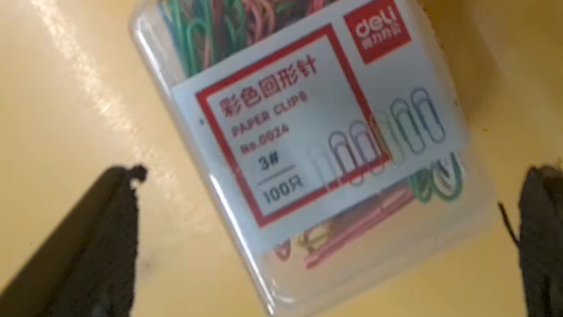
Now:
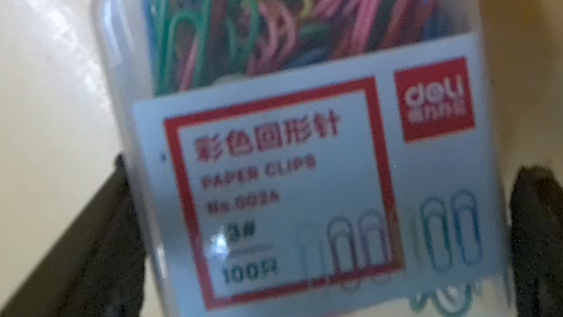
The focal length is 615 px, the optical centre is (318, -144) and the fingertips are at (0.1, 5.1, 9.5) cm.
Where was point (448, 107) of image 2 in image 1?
[388, 30]
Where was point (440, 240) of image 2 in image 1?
[411, 130]
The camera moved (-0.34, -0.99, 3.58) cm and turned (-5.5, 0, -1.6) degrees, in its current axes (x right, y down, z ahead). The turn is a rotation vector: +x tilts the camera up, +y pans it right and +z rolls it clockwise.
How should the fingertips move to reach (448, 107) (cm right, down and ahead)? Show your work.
Same point in image 1: (388, 30)
Lens distortion: small
Without the rotation = (388, 30) rotated by (5.5, 0, 1.6) degrees = (382, -30)
Disparity in y = -30 - 107 = -137 px
Pixels from centre = -30 - (-144) = 114 px
Depth = (focal length × move down - pixels from centre × move ahead) / disparity = (615 × (-0.99) - 114 × 3.58) / (-137) = (-608.85 - 408.12) / (-137) = -1016.97 / (-137) = 7.4 cm
Right of the camera ≈ 1.6 cm
Down from the camera ≈ 2.8 cm
Offset = (right, down, depth) - fingertips = (1.6, 2.8, 7.4) - (0.1, 5.1, 9.5) = (1.5, -2.3, -2.1) cm
If I closed now, would that point be between the fingertips? no
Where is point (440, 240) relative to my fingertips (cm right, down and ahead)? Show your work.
Same point in image 1: (411, 130)
Lens distortion: small
Without the rotation = (411, 130) rotated by (5.5, 0, 1.6) degrees = (401, 64)
Disparity in y = 64 - 240 = -176 px
Pixels from centre = 64 - (-144) = 208 px
Depth = (focal length × move down - pixels from centre × move ahead) / disparity = (615 × (-0.99) - 208 × 3.58) / (-176) = (-608.85 - 744.64) / (-176) = -1353.49 / (-176) = 7.7 cm
Right of the camera ≈ 1.5 cm
Down from the camera ≈ 4.5 cm
Offset = (right, down, depth) - fingertips = (1.5, 4.5, 7.7) - (0.1, 5.1, 9.5) = (1.4, -0.6, -1.8) cm
If I closed now, would that point be between the fingertips? maybe
